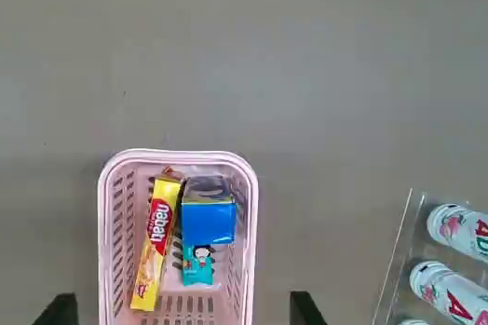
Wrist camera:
### Which direction and how far sideways to align the fingertips with the blue packet at <209, 212> (inches)? Count right as positive.
0.4

### find the forward offset of the blue packet at <209, 212> from the fingertips along the tool axis
In inches, please.
10.7

